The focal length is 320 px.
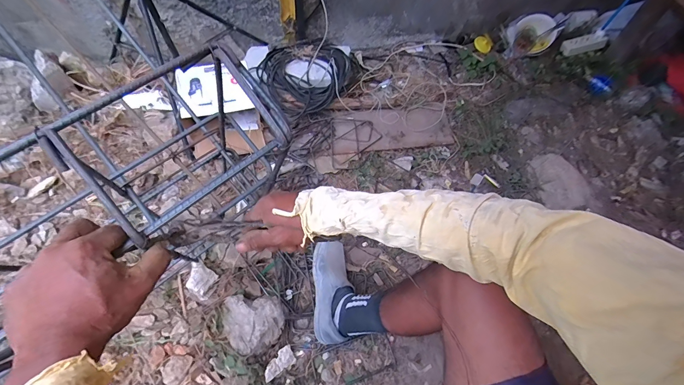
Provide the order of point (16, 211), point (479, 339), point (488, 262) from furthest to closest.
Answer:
point (16, 211) > point (479, 339) > point (488, 262)

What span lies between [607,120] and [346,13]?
108.9cm

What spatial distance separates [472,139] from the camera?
1.091 meters

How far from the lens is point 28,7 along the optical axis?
104.6cm

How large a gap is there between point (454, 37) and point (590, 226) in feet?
4.106

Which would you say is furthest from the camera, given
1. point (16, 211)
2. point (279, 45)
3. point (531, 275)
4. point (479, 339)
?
point (279, 45)

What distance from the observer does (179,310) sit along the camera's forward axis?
2.607 feet

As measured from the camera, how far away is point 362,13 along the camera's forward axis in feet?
4.004

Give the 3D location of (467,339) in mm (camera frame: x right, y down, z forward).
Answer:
(179, 209, 461)

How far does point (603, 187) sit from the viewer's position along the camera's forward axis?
42.24 inches

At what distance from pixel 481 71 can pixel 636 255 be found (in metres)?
1.132

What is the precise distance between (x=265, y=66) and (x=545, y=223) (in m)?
1.094

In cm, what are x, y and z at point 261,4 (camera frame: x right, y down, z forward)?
(-28.4, -66.7, 114.5)

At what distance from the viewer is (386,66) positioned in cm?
128.1

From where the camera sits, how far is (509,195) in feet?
3.319

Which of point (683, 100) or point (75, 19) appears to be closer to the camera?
point (75, 19)

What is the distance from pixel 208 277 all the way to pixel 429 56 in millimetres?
1136

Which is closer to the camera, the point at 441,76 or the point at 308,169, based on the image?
the point at 308,169

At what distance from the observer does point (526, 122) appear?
1160 millimetres

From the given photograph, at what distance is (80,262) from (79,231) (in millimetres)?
48

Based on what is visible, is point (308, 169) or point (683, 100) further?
point (683, 100)

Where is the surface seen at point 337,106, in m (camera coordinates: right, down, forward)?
(-0.017, -0.309, 1.160)

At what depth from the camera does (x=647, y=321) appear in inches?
8.32
